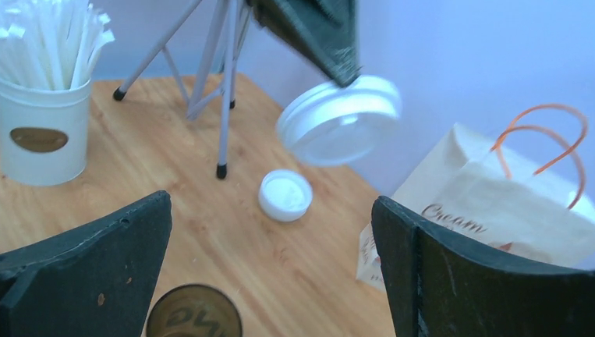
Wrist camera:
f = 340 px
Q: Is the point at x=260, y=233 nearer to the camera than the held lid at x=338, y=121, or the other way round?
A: The held lid at x=338, y=121
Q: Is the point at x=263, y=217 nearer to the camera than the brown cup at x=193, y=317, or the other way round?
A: The brown cup at x=193, y=317
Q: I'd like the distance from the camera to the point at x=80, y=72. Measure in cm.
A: Approximately 40.7 cm
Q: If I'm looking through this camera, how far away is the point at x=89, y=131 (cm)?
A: Approximately 55.7 cm
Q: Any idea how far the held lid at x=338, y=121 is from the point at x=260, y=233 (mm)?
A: Approximately 377 mm
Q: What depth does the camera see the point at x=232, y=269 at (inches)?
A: Approximately 18.8 in
